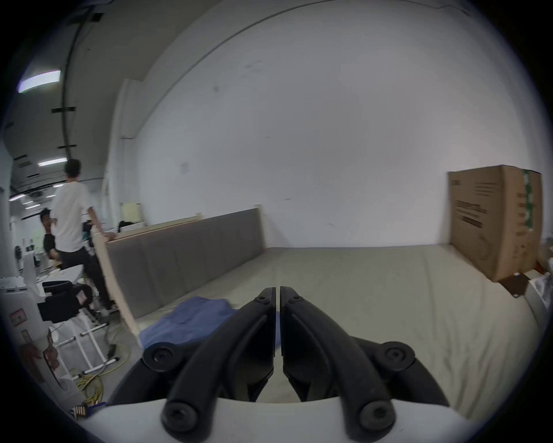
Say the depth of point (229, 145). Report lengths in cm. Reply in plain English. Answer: Along the camera's viewing axis, point (229, 145) is 146.6 centimetres out.
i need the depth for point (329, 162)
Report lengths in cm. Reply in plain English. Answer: Relative to the camera, point (329, 162) sits at a depth of 108.4 centimetres.
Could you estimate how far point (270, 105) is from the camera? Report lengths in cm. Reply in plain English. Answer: The range from the camera to point (270, 105) is 118.7 centimetres.
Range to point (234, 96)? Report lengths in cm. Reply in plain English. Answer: From the lens, point (234, 96) is about 133.1 centimetres away.
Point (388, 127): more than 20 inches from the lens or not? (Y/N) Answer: Y
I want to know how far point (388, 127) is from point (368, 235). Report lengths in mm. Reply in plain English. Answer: Measured point to point, point (388, 127) and point (368, 235) are 776 millimetres apart.
